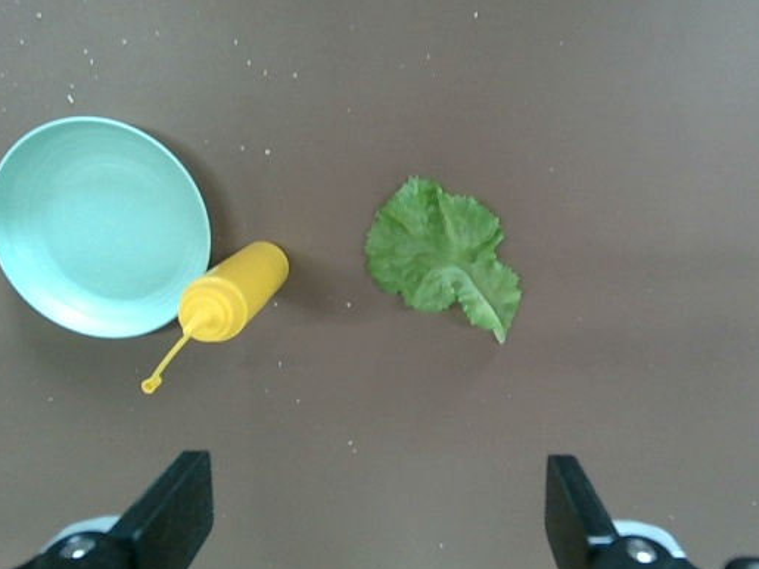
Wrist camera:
(1) Placing cropped thumbnails of the lettuce leaf and the bottle at (220, 302) side by side in their original left-to-right order, which would be at the left end, the lettuce leaf or the bottle at (220, 302)?
Solution: The bottle
(2) With the picture turned half a revolution, where would the gripper lie relative to the bottle at (220, 302), left or right?
Solution: Left
